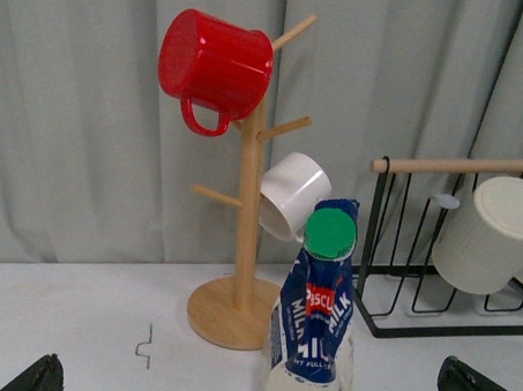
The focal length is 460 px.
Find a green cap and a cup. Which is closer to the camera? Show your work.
Green cap: at (331, 227), depth ≈ 27.7 cm
Cup: at (216, 62), depth ≈ 34.5 cm
Comparison: 27.7 < 34.5
Closer: green cap
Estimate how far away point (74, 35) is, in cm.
44.5
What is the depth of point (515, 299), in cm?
53.4
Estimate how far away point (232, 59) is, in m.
0.349
